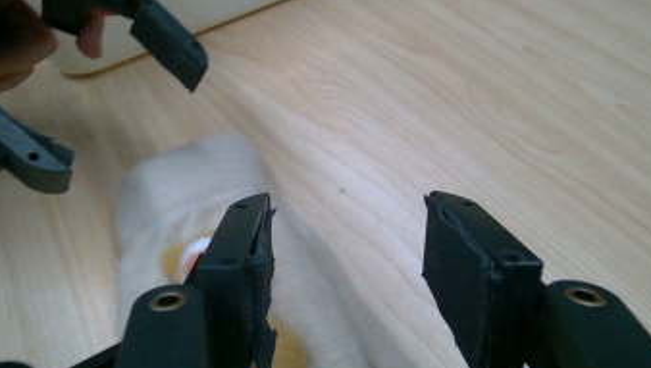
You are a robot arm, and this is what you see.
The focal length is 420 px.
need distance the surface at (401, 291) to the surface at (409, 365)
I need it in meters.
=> Around 0.034 meters.
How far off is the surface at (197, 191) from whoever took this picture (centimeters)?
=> Roughly 19.1 centimeters.
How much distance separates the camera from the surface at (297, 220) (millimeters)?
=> It's about 231 millimeters away.
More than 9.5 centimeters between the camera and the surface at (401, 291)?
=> Yep.
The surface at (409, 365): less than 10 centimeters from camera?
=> Nope.
